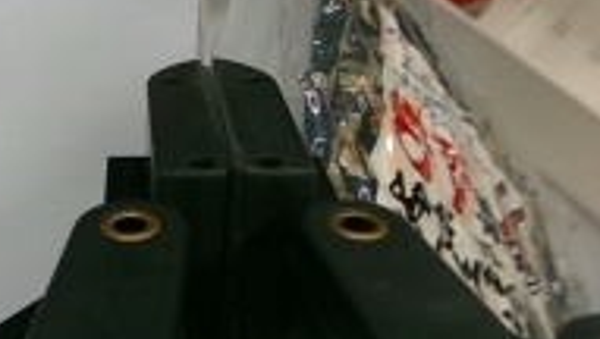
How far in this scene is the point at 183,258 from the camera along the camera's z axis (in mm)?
72

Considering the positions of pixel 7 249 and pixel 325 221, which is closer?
pixel 325 221

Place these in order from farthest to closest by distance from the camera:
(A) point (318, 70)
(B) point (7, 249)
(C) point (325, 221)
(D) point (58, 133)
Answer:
(D) point (58, 133)
(B) point (7, 249)
(A) point (318, 70)
(C) point (325, 221)

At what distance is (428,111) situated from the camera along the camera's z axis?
0.189 meters

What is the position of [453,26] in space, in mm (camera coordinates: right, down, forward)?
(70, -68, 339)

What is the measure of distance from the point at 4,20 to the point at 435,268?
0.281 m

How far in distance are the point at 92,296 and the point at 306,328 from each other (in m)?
0.031

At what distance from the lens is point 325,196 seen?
0.099m

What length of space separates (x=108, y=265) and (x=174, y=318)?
0.42 inches

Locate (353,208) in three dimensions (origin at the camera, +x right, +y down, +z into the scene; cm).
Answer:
(0.6, 0.5, 8.4)

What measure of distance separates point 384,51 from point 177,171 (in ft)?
0.370

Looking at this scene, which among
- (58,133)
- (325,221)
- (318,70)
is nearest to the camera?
(325,221)

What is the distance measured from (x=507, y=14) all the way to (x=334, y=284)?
14.91 inches

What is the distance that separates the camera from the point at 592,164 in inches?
13.31

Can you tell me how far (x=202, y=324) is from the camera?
91mm

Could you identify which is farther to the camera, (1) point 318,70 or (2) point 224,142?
(1) point 318,70

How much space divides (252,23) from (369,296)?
0.392ft

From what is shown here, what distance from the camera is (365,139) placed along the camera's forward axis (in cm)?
17.3

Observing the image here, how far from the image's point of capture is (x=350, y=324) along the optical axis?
0.223 ft

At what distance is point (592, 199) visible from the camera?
1.150 feet

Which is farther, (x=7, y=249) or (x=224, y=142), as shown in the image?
(x=7, y=249)

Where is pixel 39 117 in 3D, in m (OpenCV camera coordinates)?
(-0.109, -0.022, 0.271)

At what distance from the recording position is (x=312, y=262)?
0.076 meters
